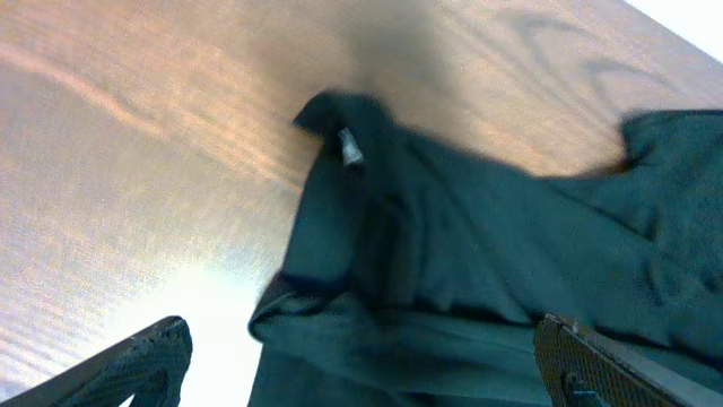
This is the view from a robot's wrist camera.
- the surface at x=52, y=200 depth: 258 mm
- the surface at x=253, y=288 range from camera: 280 mm
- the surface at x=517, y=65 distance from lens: 351 mm
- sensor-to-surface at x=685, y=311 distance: 347 mm
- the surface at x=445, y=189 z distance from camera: 308 mm
